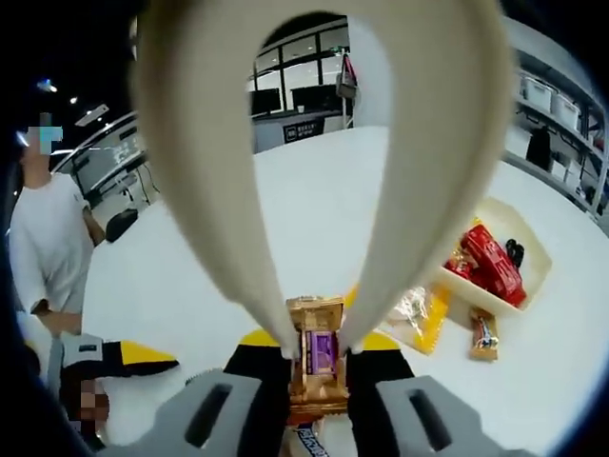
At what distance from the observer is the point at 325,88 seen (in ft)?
7.087

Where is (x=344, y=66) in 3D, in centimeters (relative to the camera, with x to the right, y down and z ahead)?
(35.1, -200.6, 170.4)

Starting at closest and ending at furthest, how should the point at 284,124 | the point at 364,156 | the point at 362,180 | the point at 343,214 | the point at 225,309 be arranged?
the point at 225,309 → the point at 343,214 → the point at 362,180 → the point at 364,156 → the point at 284,124

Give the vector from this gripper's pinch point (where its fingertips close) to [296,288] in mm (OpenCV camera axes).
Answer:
(-27, -12, 38)

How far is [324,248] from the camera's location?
0.663 feet

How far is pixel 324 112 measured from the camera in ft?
6.374

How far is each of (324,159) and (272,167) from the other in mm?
118

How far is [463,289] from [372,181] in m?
0.244

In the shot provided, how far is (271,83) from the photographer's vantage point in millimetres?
3242

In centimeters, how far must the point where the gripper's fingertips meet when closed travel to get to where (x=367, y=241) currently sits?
10.1

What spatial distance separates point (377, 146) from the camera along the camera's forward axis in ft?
1.690

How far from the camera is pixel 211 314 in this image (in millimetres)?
146

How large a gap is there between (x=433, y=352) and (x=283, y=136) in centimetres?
204.8

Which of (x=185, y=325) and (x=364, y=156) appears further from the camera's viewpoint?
(x=364, y=156)

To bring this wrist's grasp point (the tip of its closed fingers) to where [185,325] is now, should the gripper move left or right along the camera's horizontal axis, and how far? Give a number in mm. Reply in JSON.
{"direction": "left", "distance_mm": 124}

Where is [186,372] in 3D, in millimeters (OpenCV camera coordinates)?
(-97, 102, 102)

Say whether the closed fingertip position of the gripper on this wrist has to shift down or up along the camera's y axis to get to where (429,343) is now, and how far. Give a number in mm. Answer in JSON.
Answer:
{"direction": "down", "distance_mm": 18}

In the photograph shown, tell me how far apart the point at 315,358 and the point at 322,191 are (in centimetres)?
24.7

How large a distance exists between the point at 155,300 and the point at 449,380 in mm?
270

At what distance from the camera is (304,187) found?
318 mm

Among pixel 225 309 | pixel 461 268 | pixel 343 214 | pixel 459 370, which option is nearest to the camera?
pixel 459 370

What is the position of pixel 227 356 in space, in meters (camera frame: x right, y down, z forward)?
(-0.063, 0.087, 0.118)

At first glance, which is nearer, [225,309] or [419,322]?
[419,322]

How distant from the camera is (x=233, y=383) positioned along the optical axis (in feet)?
0.173

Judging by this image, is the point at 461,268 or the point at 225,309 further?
the point at 225,309

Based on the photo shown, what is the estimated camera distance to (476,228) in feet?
0.483

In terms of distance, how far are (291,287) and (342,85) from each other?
2516 mm
